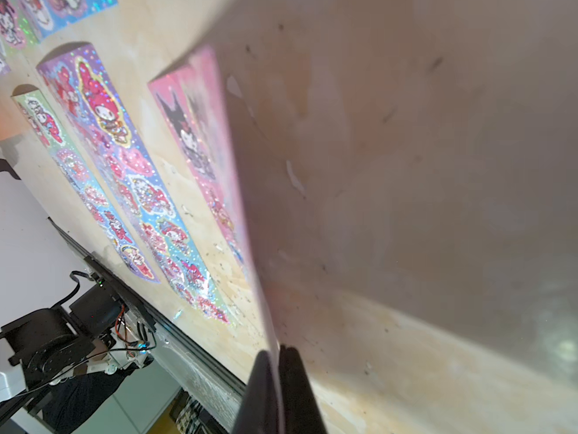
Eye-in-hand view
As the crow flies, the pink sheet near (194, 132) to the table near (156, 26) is 3 centimeters.
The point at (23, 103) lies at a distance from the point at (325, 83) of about 27 centimeters.
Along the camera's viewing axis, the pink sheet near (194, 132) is 10 centimeters out.
